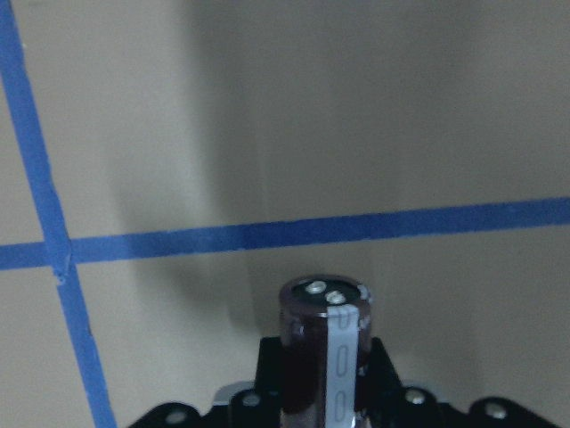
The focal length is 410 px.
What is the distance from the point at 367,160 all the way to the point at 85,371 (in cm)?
14.2

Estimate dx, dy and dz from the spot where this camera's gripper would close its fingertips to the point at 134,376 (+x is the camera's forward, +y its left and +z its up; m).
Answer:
(0.009, 0.076, -0.009)

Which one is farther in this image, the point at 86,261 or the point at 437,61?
the point at 86,261

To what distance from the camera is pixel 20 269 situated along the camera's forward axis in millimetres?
160

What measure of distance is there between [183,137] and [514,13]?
0.374ft

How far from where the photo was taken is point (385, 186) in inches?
5.66

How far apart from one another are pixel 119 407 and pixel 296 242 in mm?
106

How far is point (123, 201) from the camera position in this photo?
0.495ft

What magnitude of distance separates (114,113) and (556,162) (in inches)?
5.97

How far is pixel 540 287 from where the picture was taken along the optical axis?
149mm

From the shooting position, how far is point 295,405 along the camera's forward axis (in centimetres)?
13.2

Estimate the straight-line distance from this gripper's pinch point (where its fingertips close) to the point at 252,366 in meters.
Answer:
0.027

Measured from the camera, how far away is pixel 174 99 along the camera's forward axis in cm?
14.1

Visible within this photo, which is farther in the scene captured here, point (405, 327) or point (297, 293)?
point (405, 327)

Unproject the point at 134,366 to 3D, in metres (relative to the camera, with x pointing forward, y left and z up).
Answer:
(0.168, 0.063, -0.063)

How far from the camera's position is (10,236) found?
0.515 feet

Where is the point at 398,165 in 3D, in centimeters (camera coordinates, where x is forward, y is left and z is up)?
(14.2, -3.8, 1.6)

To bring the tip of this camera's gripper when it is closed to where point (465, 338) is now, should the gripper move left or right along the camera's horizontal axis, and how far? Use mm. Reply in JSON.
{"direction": "right", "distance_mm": 55}

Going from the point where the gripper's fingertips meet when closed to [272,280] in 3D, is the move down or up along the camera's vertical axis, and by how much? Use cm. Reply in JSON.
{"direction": "up", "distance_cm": 3.3}

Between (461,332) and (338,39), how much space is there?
4.51 inches

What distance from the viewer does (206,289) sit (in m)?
0.158

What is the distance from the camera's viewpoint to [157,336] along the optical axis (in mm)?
164

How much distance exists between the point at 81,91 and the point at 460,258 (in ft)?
0.478

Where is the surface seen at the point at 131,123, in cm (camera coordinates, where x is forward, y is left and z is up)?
(14.3, 5.5, 3.1)
